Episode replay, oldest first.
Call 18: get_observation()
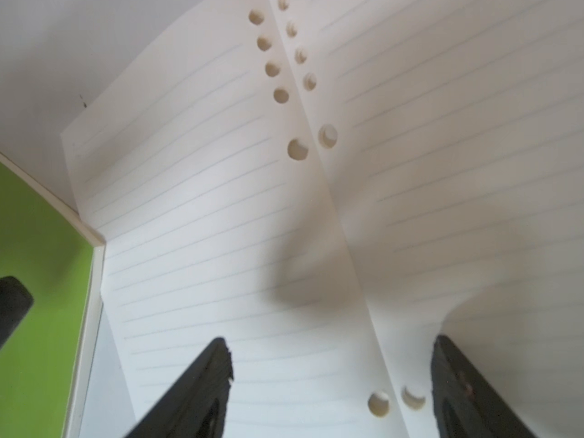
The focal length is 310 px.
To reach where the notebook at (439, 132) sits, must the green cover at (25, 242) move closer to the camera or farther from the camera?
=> closer
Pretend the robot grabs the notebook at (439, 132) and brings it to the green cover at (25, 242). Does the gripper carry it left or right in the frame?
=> left
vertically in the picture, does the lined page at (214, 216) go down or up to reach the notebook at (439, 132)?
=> up
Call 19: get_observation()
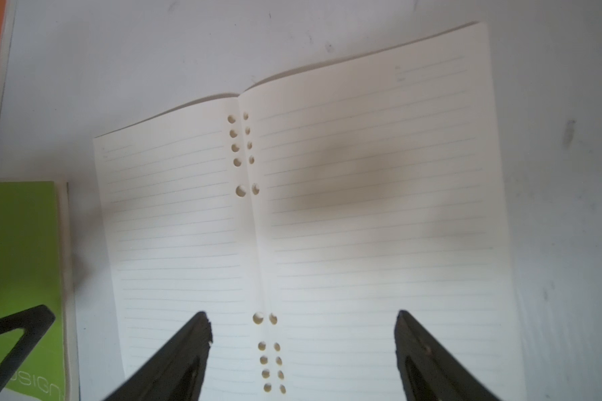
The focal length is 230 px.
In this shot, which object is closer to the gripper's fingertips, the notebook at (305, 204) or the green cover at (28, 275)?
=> notebook
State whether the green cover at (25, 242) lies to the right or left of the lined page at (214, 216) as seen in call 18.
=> left
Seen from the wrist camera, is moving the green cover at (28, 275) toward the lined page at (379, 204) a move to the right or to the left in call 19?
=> right
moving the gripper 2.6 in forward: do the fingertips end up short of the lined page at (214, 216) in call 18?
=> Nope.
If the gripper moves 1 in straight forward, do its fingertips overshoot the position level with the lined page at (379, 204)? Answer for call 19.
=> Nope.
